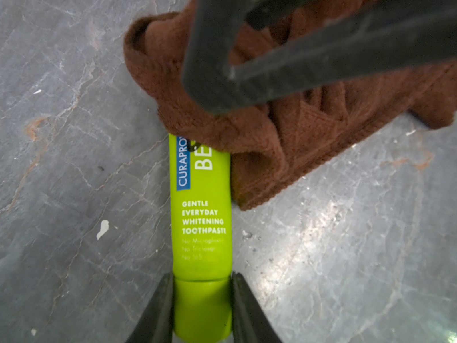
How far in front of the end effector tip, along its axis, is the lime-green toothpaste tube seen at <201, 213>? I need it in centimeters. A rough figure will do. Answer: 1
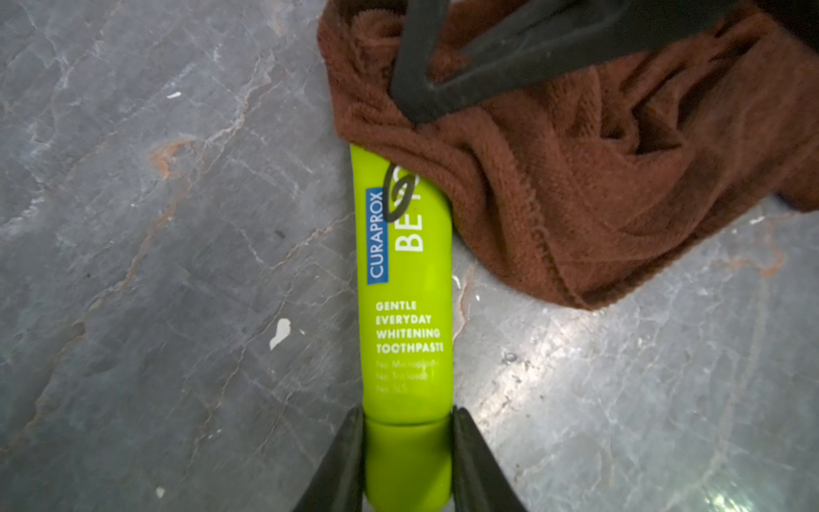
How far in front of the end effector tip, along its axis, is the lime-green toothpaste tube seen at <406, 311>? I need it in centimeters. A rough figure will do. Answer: 1
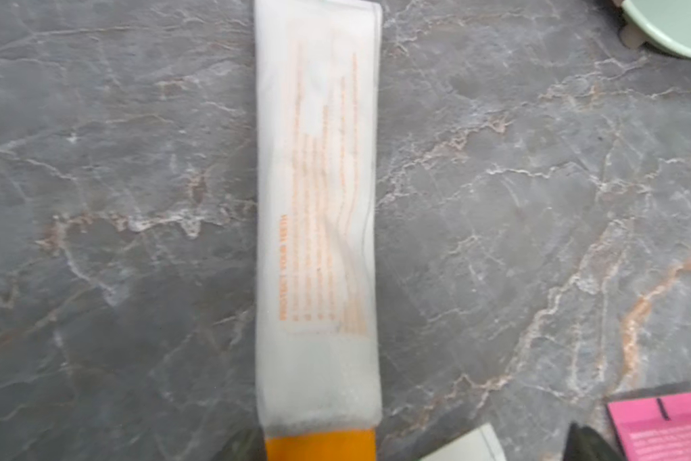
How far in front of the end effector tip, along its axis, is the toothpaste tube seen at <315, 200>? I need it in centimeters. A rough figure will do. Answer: 5
